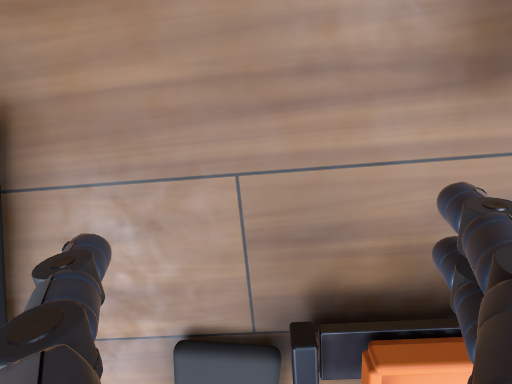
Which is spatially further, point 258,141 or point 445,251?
point 258,141

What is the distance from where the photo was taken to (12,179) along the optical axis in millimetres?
221

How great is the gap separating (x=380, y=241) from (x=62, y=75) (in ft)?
0.803

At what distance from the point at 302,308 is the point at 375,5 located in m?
0.217

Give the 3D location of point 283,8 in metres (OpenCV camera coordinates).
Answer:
(0.016, -0.107, 0.180)

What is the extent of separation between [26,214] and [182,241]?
0.387 ft

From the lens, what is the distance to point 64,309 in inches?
3.14

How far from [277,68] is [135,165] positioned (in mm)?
116

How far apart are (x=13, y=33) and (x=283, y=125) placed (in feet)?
0.578

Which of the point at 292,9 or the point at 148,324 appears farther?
the point at 148,324

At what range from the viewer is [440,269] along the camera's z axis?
118mm

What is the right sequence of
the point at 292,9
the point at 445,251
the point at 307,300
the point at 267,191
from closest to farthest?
the point at 445,251, the point at 292,9, the point at 267,191, the point at 307,300

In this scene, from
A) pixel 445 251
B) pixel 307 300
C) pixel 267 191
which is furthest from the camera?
pixel 307 300

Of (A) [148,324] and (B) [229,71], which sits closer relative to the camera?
(B) [229,71]

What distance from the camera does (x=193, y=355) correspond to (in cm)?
24.6

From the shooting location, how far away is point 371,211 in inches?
8.67

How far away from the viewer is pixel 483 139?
201mm

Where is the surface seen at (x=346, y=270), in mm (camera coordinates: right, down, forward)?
(70, 61, 237)

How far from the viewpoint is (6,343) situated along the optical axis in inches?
2.77

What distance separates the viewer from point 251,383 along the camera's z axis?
25.3 centimetres

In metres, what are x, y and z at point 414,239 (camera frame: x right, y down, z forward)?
(0.117, 0.035, 0.227)

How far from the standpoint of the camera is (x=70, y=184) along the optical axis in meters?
0.221

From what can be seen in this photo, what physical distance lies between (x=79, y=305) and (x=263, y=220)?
0.153 meters
